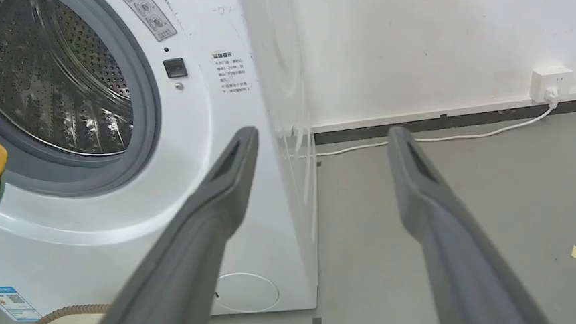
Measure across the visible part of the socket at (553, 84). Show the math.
True span ≈ 11.3 cm
Edges: (530, 84), (573, 84)
Apparent span = 573 - 530 = 43 px
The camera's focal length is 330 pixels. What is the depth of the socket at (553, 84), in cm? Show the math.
Distance = focal length · true span / apparent span = 330 · 11.3 / 43 = 86.7 cm
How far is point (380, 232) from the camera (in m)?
0.717
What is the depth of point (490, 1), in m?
0.820
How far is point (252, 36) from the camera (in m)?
0.341
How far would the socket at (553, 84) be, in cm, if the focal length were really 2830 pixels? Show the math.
Distance = focal length · true span / apparent span = 2830 · 11.3 / 43 = 743.7 cm
